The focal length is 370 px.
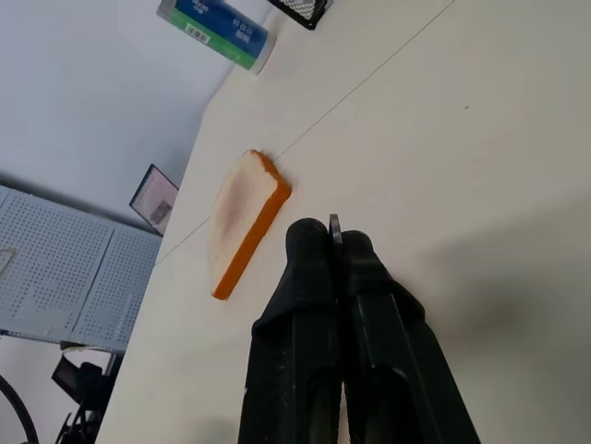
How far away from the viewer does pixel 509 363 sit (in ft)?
0.33

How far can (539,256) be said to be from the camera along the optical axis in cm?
10.4

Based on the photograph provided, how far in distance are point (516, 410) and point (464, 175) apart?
80mm

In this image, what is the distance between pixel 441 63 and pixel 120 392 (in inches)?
23.78

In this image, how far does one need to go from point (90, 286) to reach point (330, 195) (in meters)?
1.46

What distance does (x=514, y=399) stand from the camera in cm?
9.6

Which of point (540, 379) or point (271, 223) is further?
point (271, 223)

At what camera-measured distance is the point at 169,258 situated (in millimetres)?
581

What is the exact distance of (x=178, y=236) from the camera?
1.927 ft

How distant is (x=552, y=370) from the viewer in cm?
9.1

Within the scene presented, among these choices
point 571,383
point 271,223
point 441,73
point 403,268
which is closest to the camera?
point 571,383

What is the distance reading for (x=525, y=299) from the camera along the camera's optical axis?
0.10 metres

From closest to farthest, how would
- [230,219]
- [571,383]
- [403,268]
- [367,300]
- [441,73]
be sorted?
1. [367,300]
2. [571,383]
3. [403,268]
4. [441,73]
5. [230,219]

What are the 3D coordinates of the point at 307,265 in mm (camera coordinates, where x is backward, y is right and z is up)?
(-75, 3, -9)

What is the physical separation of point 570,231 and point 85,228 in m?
1.62

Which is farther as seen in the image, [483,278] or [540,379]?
[483,278]

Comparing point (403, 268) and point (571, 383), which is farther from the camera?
point (403, 268)

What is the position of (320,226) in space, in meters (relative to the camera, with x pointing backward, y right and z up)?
(-0.097, 0.008, -0.001)

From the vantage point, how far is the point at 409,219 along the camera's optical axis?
153mm

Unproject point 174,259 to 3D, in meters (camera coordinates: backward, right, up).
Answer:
(-0.551, -0.177, -0.056)

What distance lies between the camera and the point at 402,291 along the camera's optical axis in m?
0.07

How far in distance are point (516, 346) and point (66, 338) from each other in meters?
1.56

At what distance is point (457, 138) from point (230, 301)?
0.699ft
